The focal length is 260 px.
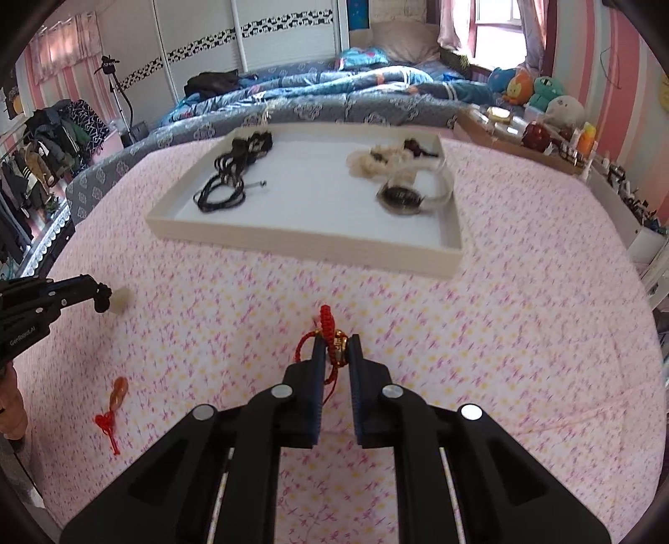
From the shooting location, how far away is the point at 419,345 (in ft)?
0.55

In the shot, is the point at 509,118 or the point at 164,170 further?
the point at 509,118

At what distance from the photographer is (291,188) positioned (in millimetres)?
286

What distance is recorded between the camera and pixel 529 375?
14.2 centimetres

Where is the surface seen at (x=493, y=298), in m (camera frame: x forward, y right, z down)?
(0.184, 0.131, 0.020)

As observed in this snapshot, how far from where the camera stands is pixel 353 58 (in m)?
1.55

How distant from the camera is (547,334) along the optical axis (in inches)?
6.22

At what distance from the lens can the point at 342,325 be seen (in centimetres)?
18.2

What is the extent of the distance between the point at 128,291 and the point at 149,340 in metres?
0.08

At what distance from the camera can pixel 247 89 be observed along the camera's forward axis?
1223 mm

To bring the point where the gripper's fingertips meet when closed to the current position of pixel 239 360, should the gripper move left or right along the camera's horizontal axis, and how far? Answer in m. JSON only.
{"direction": "left", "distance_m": 0.070}

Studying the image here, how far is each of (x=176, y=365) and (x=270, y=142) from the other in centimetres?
33.4

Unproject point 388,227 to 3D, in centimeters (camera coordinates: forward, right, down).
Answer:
(23.7, 5.0, -4.5)

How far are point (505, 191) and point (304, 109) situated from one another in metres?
0.59

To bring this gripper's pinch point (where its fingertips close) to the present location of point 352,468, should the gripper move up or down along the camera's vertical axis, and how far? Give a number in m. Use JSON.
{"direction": "down", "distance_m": 0.079}

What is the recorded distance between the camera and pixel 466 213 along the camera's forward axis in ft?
0.82

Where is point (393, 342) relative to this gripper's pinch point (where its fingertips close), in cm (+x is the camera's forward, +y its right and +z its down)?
(4.2, 3.9, 1.0)

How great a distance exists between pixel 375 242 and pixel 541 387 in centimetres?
17.5

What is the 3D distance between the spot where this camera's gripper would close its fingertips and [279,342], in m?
0.06

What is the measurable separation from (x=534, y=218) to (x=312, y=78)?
143.5 cm

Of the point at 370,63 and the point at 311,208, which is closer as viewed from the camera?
the point at 311,208

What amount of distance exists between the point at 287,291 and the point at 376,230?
99 mm

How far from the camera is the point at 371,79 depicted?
1004 mm

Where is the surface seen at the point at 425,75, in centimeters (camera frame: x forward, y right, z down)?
(103.2, 49.7, -110.0)

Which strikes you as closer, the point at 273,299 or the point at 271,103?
the point at 273,299

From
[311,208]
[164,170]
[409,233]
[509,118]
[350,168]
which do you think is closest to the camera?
[409,233]

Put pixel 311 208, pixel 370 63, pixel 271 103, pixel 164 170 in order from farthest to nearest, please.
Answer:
1. pixel 370 63
2. pixel 271 103
3. pixel 164 170
4. pixel 311 208
